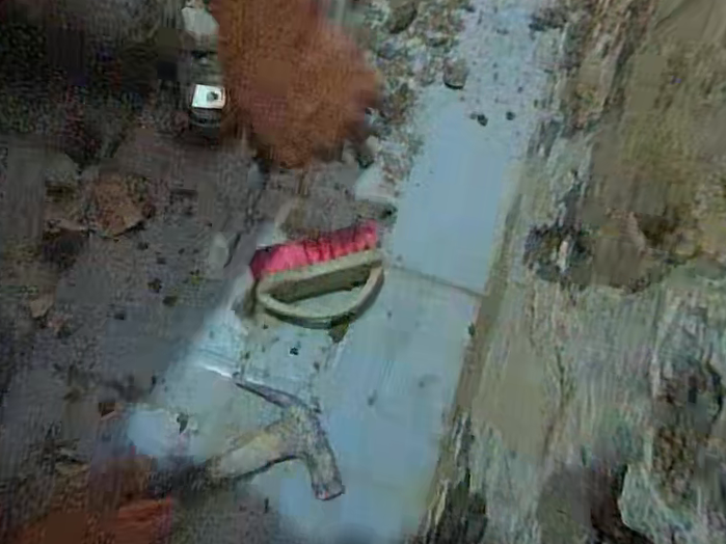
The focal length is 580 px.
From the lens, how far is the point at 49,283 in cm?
53.5

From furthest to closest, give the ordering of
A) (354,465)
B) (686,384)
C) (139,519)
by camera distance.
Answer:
1. (354,465)
2. (139,519)
3. (686,384)

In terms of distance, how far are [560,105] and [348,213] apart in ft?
0.805

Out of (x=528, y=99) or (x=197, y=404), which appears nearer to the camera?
(x=197, y=404)

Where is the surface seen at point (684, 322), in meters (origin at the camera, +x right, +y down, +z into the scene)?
(0.157, 0.025, 0.300)

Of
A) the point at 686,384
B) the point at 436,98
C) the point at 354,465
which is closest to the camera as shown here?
the point at 686,384

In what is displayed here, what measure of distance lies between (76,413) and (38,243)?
6.56 inches

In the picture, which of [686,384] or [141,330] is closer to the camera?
[686,384]

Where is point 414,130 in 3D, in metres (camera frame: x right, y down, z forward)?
(0.053, -0.146, 0.607)

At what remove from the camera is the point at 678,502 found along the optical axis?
0.264m

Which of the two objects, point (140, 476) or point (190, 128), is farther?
point (190, 128)

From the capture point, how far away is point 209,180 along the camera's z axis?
57.9 centimetres

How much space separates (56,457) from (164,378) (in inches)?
4.41

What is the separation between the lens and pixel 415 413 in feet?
1.774

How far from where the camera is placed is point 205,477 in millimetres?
507

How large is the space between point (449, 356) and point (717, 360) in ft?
0.978

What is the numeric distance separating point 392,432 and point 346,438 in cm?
4.3

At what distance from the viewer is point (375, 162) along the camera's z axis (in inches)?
23.54

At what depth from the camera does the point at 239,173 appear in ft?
1.907

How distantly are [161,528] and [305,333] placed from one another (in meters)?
0.210

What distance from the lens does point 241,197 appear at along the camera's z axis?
58.0cm

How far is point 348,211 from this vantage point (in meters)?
0.586

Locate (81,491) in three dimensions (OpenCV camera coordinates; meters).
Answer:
(-0.242, 0.189, 0.487)
